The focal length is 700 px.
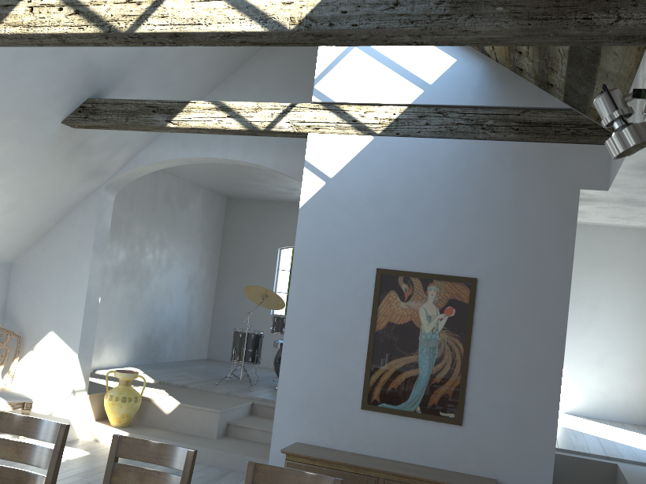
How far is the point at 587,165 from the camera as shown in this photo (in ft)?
15.9

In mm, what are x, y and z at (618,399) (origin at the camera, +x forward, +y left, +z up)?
(10488, -4441, -2366)

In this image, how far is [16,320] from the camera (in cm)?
764

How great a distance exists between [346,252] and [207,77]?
275 cm

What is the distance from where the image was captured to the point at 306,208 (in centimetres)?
543

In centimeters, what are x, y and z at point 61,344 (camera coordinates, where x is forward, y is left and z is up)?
(744, 280, -110)

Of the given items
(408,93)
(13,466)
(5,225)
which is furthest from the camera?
(5,225)

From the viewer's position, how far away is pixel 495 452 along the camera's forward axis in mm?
4822

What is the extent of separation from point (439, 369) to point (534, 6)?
271 cm

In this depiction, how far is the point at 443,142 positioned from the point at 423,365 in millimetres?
1638

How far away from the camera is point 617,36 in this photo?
309cm

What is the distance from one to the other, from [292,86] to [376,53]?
1728 millimetres

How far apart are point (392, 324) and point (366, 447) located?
3.01 ft

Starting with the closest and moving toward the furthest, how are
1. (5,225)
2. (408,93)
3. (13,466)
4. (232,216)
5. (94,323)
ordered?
1. (408,93)
2. (13,466)
3. (5,225)
4. (94,323)
5. (232,216)

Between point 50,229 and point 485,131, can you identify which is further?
point 50,229

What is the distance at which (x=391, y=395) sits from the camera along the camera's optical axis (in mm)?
5069

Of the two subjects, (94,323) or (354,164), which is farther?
(94,323)

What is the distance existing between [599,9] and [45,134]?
4.88m

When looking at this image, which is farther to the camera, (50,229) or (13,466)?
(50,229)

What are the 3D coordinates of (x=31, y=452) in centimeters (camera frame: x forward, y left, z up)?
(364, 153, -111)

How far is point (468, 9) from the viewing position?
3218mm

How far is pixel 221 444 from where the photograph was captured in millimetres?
7356

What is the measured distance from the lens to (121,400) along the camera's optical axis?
7.49m
